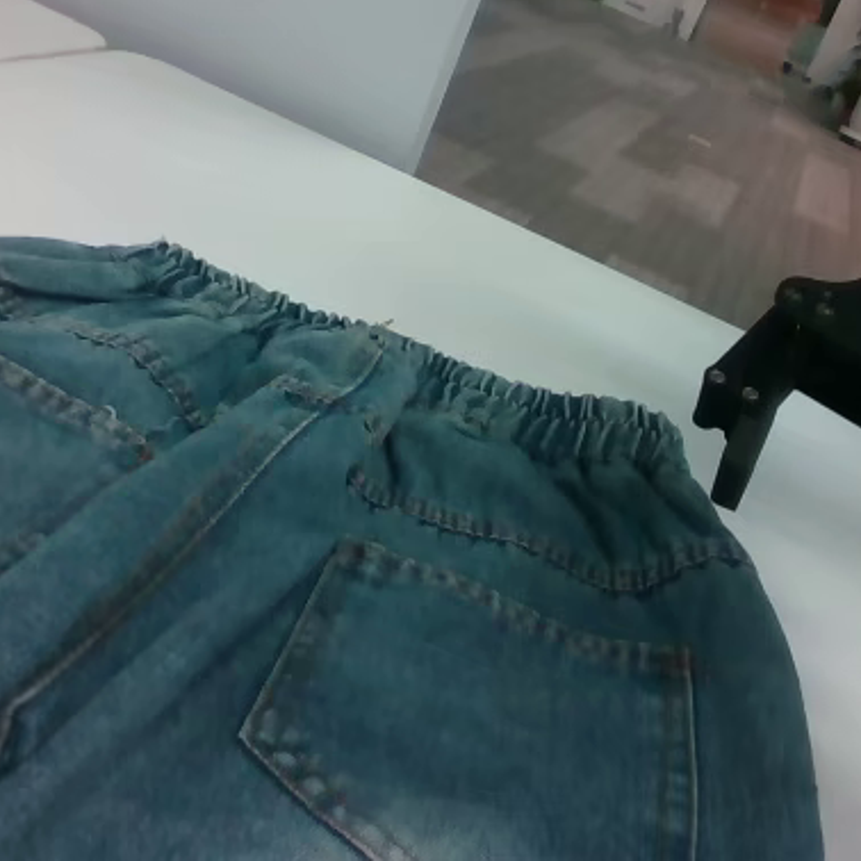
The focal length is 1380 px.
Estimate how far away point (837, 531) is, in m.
0.595
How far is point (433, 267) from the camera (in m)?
0.718
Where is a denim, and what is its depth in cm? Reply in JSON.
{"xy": [160, 559], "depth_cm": 34.4}
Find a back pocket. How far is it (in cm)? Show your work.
Location: (443, 723)
Endpoints: (274, 668), (693, 810)
Size in pixels = sqrt((693 - 274)^2 + (810 - 668)^2) = 442 px
True size: about 11.3 cm
Depth = focal length * true size / size in pixels = 1380 * 11.3 / 442 = 35.3 cm
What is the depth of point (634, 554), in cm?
44.7
